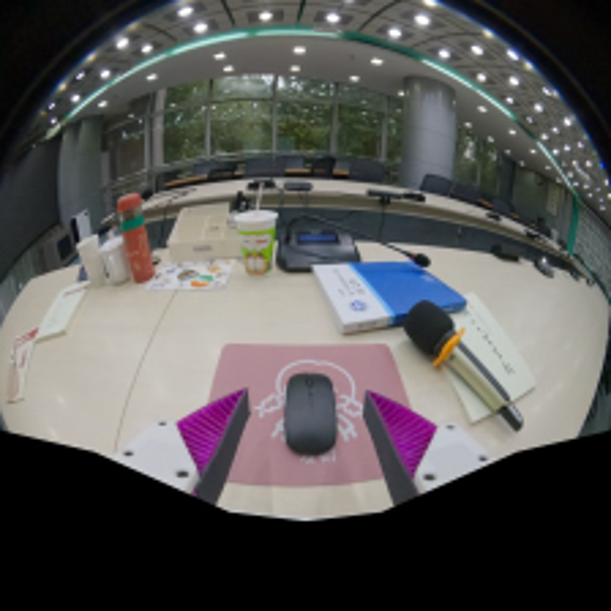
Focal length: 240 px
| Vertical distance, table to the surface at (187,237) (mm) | 57 |
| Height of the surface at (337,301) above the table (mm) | 26 |
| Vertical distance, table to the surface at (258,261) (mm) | 41 |
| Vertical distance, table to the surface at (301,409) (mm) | 30 |
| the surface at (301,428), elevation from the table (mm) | 28 |
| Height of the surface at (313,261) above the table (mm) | 21 |
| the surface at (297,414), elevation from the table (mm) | 29 |
